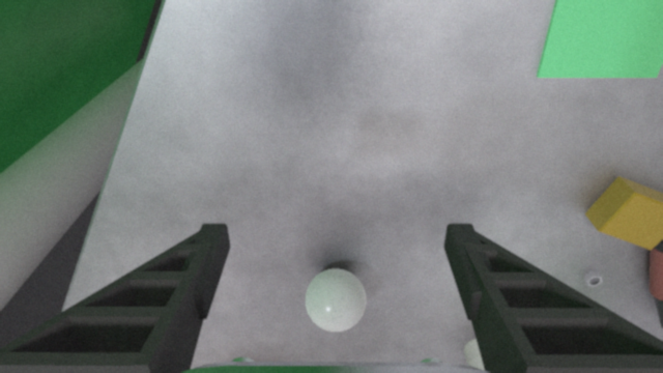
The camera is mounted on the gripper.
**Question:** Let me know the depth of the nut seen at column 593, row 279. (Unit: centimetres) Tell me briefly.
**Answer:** Estimated at 30.4 cm.

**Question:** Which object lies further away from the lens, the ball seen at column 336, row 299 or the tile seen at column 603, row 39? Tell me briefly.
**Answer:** the ball

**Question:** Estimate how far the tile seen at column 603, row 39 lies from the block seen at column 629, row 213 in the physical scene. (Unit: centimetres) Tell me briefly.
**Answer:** ~10.2 cm

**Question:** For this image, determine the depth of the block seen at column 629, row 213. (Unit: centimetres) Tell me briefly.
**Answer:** Estimated at 24.9 cm.

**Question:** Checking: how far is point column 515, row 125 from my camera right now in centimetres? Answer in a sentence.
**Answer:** Point column 515, row 125 sits about 24.2 cm away.

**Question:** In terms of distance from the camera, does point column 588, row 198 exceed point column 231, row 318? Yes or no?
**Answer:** No.

